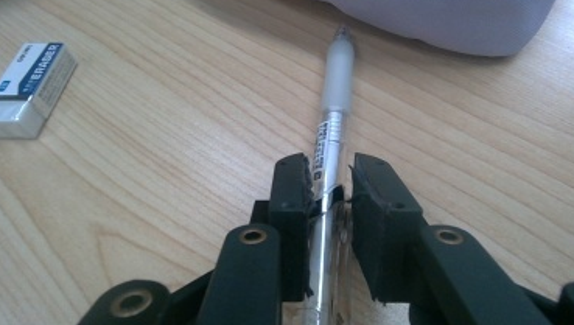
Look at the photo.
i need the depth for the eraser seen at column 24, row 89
It's 13.3 cm away.
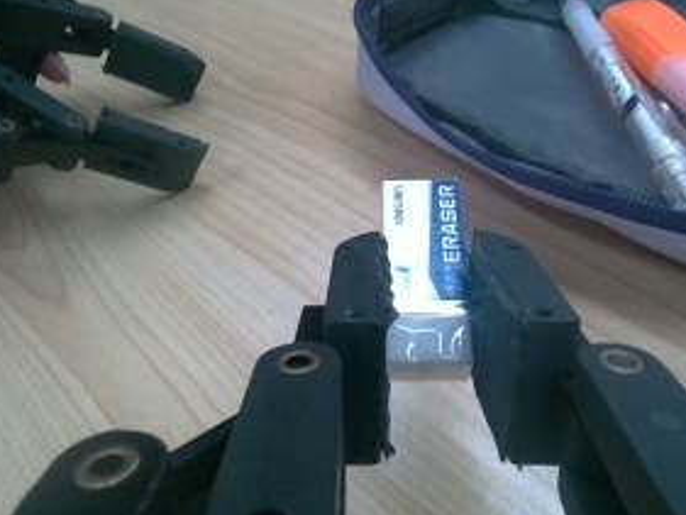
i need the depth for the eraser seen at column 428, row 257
It's 9.8 cm away.
